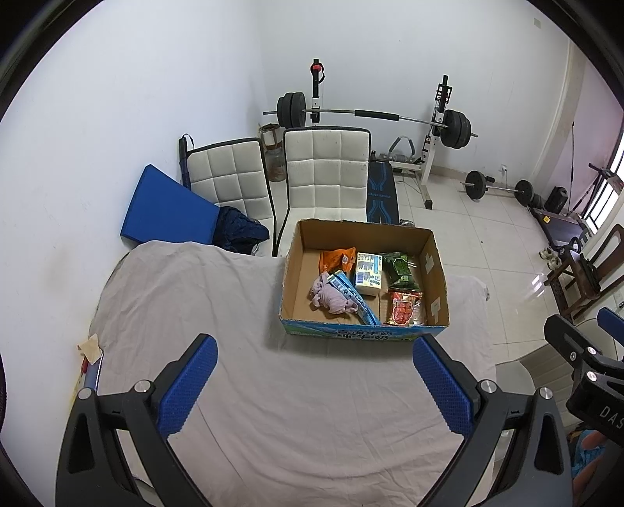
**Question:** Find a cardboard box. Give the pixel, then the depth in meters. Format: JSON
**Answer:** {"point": [365, 332], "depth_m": 0.44}

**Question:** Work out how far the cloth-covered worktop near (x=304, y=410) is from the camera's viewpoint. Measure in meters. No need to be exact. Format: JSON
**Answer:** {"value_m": 0.41}

